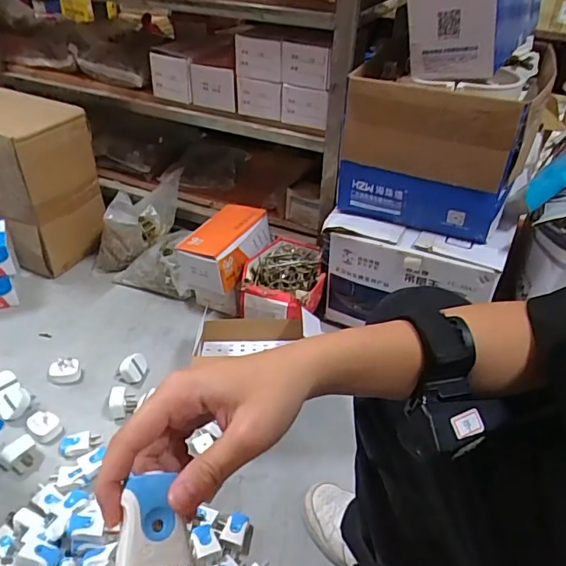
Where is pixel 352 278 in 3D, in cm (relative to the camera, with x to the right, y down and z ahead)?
(12.8, -0.8, 90.9)

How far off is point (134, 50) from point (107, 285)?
0.49m

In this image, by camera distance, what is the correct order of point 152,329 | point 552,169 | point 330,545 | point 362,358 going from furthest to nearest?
1. point 152,329
2. point 552,169
3. point 330,545
4. point 362,358

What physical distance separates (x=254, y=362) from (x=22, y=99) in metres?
1.00

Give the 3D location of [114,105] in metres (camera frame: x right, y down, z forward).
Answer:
(-0.363, -0.384, 1.070)

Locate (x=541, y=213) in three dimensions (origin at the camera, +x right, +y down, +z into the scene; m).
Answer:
(0.419, -0.113, 0.804)

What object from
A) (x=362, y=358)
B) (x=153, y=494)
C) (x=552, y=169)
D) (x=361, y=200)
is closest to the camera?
(x=153, y=494)

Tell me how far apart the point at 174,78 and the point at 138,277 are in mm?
417

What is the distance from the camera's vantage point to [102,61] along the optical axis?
1.04 m

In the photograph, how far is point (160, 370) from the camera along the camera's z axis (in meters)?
0.93

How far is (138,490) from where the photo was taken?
232mm

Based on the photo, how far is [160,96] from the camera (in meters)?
1.01

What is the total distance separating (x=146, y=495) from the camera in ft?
0.76

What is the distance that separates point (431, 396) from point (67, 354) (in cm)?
79.1

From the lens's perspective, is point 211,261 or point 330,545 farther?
point 211,261

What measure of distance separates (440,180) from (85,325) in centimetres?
72.4

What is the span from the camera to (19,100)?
101.3cm

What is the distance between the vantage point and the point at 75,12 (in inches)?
76.69

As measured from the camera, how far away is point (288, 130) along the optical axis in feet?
3.03

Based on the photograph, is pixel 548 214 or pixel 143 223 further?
pixel 143 223

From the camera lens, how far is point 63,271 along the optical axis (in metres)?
1.14

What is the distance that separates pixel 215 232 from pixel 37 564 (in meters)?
0.60

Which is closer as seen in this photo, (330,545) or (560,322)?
(560,322)
